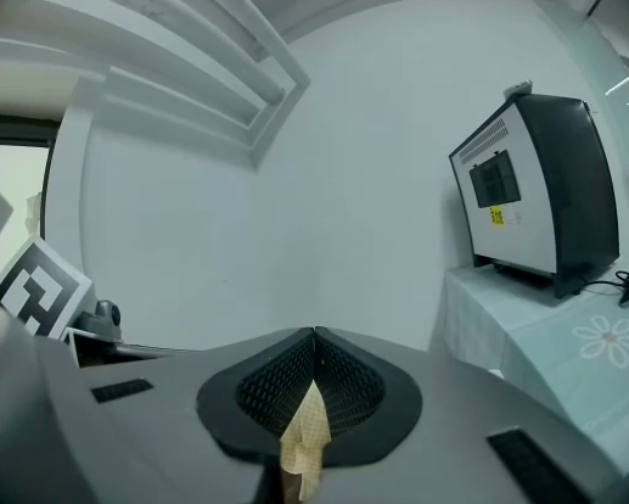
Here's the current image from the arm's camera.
**How far are the spot at pixel [341, 190] and the spot at pixel [288, 184] from each other, in cm? Number only.**
32.5

**How far are the spot at pixel [228, 239] and the spot at pixel [297, 201] from each other, in cm? Number only.**
43.6

**How far are the spot at pixel [316, 308] and the spot at pixel [268, 227] from each other, in cm? Number only.**
58.4

**Where along the depth axis is the spot at pixel [173, 116], counting from the camera, in cm? Number only.**
62.2

**What is the depth value of the spot at pixel [268, 227], in cm? Number only.**
113.2

**What's the z-distance of the spot at pixel [228, 239] from the camera, in cm? Number only.**
86.9

**How far off is the spot at pixel [341, 190] from whoever took this picture, in cm? Number only.**
91.5

